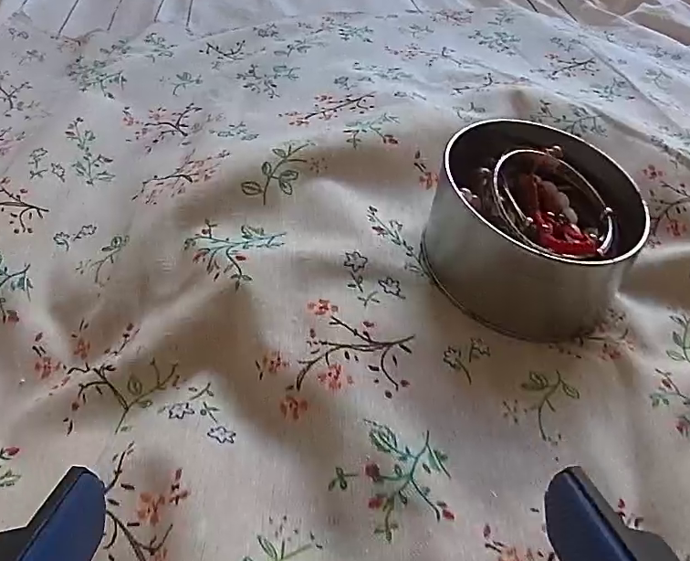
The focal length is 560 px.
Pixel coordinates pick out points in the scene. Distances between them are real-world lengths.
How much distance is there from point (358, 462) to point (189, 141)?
0.233 m

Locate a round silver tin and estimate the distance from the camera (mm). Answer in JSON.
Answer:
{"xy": [518, 294], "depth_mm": 219}

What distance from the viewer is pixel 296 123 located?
32.6cm

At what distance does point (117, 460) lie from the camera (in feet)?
0.549

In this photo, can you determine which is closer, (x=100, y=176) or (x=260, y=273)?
(x=260, y=273)

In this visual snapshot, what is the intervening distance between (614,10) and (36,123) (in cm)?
63.3

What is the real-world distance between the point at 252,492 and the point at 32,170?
22.2 centimetres

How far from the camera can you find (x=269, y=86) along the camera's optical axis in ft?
1.242

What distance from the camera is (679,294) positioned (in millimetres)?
245

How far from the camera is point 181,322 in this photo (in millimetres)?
218

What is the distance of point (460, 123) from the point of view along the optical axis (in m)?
0.307

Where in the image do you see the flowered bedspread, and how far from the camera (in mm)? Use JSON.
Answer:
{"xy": [144, 271], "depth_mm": 243}

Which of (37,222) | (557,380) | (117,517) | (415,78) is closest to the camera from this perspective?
(117,517)

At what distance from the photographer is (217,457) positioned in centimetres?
17.2

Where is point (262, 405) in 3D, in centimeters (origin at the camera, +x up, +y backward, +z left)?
(-4.5, -19.8, 3.0)

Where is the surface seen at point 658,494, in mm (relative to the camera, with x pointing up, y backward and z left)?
(-73, -166, -112)

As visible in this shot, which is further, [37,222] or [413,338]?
[37,222]

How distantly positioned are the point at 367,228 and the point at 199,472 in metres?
0.137

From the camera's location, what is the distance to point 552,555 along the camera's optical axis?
15.4 centimetres
